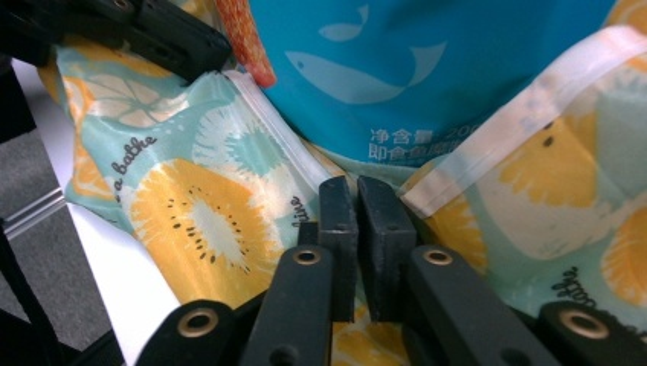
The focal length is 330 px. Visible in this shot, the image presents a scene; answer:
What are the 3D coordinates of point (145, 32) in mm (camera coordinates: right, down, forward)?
(-77, -66, 144)

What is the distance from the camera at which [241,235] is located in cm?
9.5

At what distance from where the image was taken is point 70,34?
143 mm

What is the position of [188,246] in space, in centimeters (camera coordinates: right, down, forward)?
(-3.7, 1.8, 9.2)

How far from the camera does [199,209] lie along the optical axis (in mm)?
97

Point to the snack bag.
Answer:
(428,69)

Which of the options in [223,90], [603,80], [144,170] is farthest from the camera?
[223,90]

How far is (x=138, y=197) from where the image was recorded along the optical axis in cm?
11.5

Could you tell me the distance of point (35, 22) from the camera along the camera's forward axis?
0.134 metres

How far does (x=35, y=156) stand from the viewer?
1122mm

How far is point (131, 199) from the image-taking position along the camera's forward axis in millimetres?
117

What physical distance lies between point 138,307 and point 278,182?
0.074 m

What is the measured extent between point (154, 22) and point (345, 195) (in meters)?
0.119

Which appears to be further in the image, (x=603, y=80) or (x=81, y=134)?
(x=81, y=134)

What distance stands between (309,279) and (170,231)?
5.2 cm

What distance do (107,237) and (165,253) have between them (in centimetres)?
5.9

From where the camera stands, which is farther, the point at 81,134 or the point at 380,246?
the point at 81,134

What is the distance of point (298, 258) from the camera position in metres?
0.070
